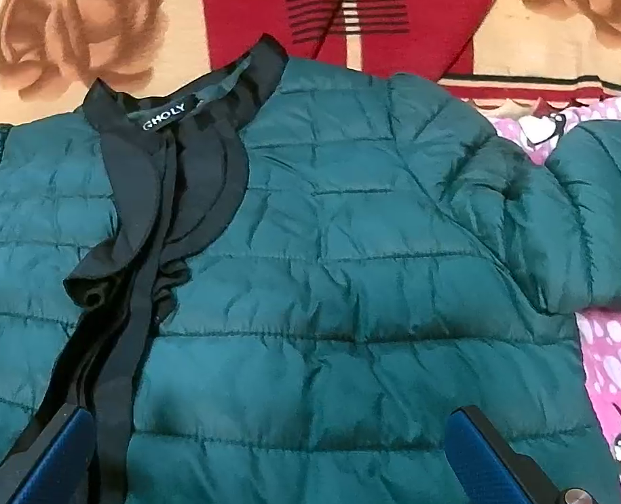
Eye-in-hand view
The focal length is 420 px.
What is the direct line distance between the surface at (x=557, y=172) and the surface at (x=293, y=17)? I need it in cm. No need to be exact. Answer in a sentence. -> The straight-line distance between the surface at (x=557, y=172) and the surface at (x=293, y=17) is 24 centimetres.
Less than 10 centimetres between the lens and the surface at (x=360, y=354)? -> No
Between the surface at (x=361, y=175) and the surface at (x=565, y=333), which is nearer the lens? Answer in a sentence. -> Comparing the surface at (x=565, y=333) with the surface at (x=361, y=175), the nearer to the camera is the surface at (x=565, y=333).
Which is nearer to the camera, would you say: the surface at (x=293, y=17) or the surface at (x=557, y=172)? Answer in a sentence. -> Of the surface at (x=293, y=17) and the surface at (x=557, y=172), the camera is closer to the surface at (x=557, y=172).
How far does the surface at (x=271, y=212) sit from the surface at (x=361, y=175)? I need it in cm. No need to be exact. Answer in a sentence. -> The surface at (x=361, y=175) and the surface at (x=271, y=212) are 6 centimetres apart.
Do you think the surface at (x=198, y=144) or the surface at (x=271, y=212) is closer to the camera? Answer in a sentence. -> The nearer to the camera, of the surface at (x=198, y=144) and the surface at (x=271, y=212), is the surface at (x=271, y=212).
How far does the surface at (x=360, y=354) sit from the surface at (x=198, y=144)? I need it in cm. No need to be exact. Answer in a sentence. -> The actual distance between the surface at (x=198, y=144) and the surface at (x=360, y=354) is close to 18 centimetres.
